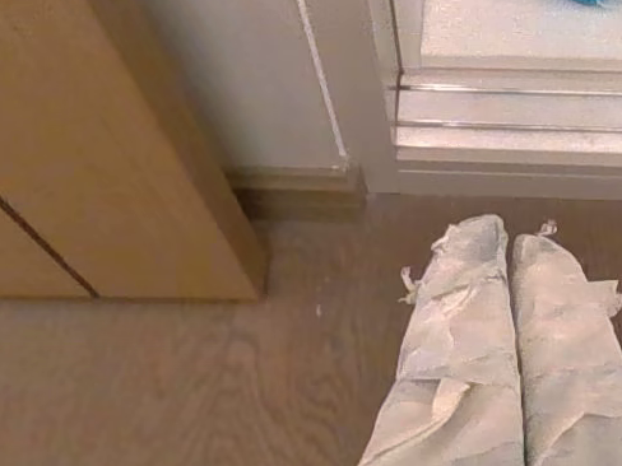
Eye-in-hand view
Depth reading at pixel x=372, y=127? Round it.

~76 cm.

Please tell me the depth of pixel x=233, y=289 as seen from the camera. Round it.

~78 cm.

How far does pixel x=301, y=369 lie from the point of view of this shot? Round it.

~78 cm.

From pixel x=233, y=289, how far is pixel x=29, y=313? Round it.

~22 cm.

